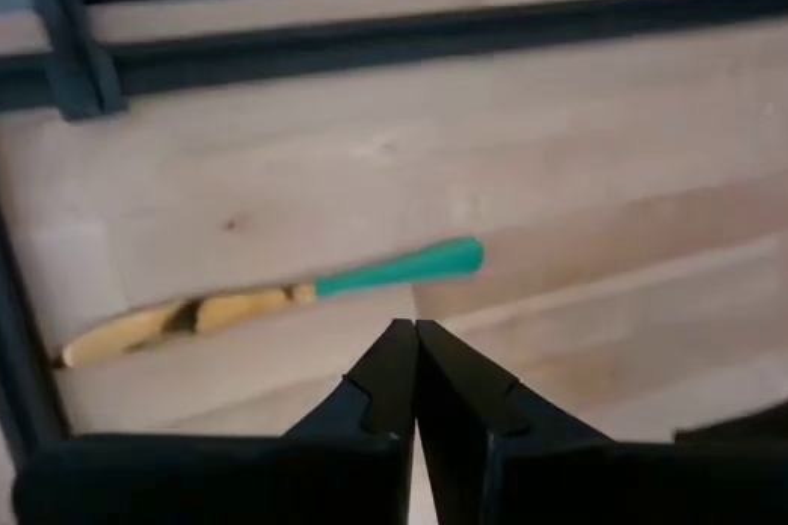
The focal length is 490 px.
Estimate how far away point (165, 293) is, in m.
0.245
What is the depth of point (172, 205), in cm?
23.8
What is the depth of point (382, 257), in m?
0.273
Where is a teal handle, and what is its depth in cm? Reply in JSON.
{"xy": [450, 260], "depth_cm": 28.1}
